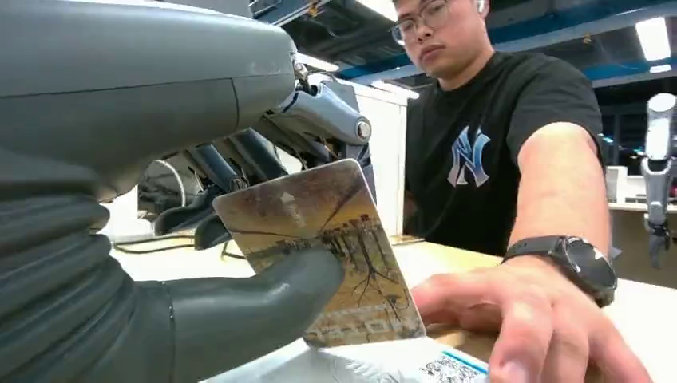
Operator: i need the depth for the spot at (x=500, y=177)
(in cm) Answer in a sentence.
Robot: The distance between the camera and the spot at (x=500, y=177) comes out to 60.1 centimeters.
